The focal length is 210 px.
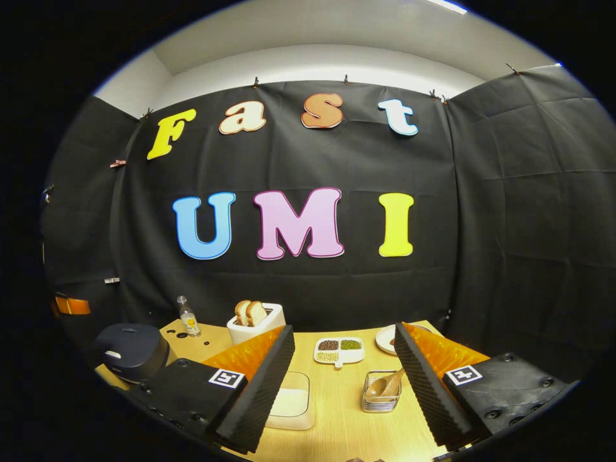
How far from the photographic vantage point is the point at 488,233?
678 millimetres

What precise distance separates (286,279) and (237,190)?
49.3 cm

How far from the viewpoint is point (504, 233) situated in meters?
0.59

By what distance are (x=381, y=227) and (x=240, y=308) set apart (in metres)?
0.69

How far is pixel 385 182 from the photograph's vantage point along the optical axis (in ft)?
2.95

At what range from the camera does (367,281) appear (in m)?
0.86

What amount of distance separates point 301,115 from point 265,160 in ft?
1.08

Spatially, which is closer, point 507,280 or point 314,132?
point 507,280

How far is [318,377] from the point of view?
44.4cm

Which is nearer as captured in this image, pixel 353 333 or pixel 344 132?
pixel 353 333

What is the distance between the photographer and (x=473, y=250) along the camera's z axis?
30.06 inches

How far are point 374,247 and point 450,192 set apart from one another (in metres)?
0.57

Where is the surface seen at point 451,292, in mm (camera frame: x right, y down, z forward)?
(766, 387, 872)

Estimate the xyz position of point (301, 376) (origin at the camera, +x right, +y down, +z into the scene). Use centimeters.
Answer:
(-4.1, 47.3, 45.2)

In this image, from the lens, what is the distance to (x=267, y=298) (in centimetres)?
84.5

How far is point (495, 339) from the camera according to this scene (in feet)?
1.65

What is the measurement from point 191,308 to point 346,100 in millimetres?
1465

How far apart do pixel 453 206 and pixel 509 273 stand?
512 millimetres

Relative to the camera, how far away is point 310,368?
1.615ft

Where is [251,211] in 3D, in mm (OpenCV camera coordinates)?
(-249, -96, 870)
